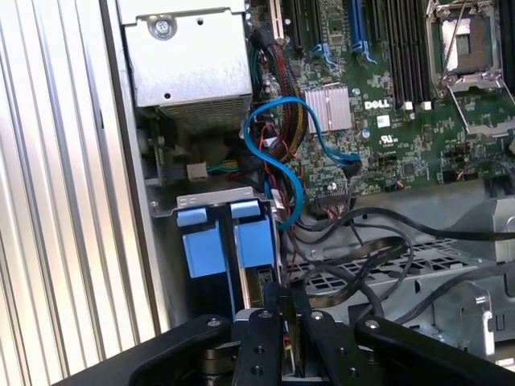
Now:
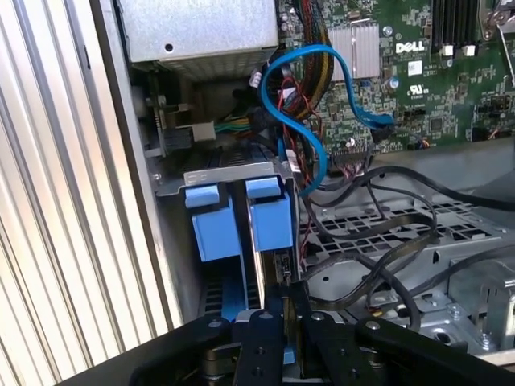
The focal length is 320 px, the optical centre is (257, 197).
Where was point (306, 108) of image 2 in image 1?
[287, 152]
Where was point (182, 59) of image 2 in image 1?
[178, 104]
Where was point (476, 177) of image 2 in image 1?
[454, 216]
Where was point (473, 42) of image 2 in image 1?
[429, 99]
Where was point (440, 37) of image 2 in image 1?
[401, 96]
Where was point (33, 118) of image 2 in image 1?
[49, 170]
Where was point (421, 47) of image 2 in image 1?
[386, 104]
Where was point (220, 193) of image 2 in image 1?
[208, 214]
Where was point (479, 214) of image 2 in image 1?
[458, 248]
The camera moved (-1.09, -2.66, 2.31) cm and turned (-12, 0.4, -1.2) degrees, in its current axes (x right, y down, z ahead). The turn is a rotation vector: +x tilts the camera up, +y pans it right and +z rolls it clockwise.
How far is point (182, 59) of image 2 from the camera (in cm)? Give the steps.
In image 1: (178, 104)
Lens distortion: small
Corrected for the turn = (178, 104) rotated by (12, -0.4, 1.2) degrees = (171, 23)
Disparity in y = 23 - 59 = -36 px
Pixels from centre = 23 - 197 = -174 px
Depth = (focal length * move down - pixels from centre * move ahead) / disparity = (320 * (-2.66) - (-174) * 2.31) / (-36) = (-851.2 - (-401.94)) / (-36) = -449.26 / (-36) = 12.5 cm
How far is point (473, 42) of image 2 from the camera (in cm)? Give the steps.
In image 1: (429, 99)
Lens distortion: small
Corrected for the turn = (429, 99) rotated by (12, -0.4, 1.2) degrees = (445, 24)
Disparity in x = 445 - 473 = -28 px
Pixels from centre = 445 - 257 = 188 px
Depth = (focal length * move right - pixels from centre * move ahead) / disparity = (320 * (-1.09) - 188 * 2.31) / (-28) = (-348.8 - 434.28) / (-28) = -783.08 / (-28) = 28.0 cm
